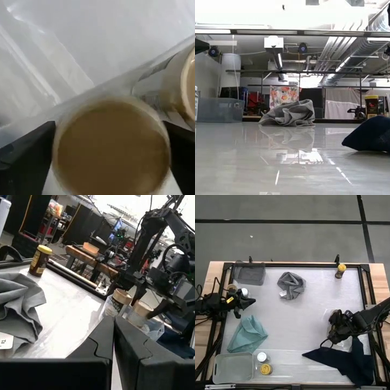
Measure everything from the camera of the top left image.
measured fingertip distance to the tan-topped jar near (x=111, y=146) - 0.9 in
